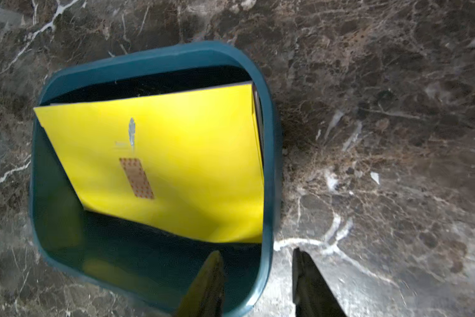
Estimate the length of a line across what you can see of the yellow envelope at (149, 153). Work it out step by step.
Actual size ≈ 11.1 cm
Edge pixels: (143, 97), (158, 227)
Size in the image = √((158 − 143)² + (227 − 97)²) = 131 px
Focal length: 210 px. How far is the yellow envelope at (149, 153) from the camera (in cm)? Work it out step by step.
Depth = focal length × actual size / size in the image = 210 × 11.1 / 131 = 17.8 cm
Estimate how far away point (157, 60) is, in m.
0.151
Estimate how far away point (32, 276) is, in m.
0.316
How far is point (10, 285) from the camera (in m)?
0.338
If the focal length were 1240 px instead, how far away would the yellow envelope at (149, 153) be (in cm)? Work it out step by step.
Depth = focal length × actual size / size in the image = 1240 × 11.1 / 131 = 105.1 cm
